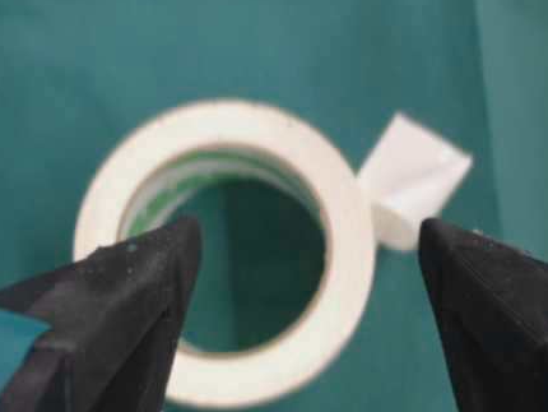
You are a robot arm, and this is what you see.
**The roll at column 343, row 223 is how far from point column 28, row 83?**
17.4 cm.

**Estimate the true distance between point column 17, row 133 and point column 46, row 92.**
2.4 cm.

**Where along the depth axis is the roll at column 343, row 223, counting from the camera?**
30.1 cm.

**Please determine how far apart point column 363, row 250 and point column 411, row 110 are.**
10.2 cm.

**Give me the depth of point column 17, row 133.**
37.5 cm.

